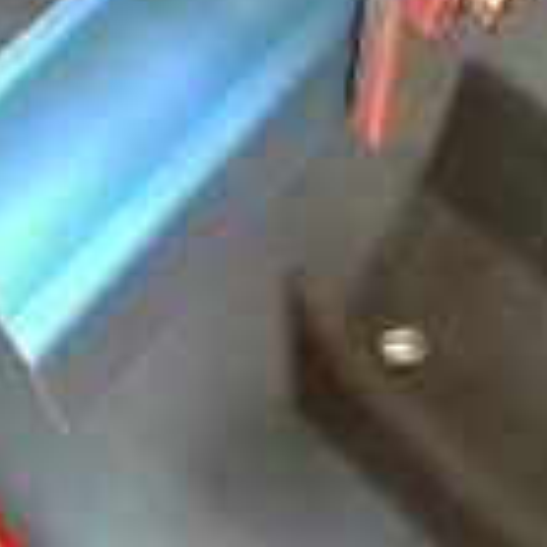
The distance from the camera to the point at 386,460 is 23 cm.
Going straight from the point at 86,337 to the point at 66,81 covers 3 cm.
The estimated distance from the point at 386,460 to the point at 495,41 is 15 cm.
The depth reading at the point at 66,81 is 12 cm.
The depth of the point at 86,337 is 12 cm.
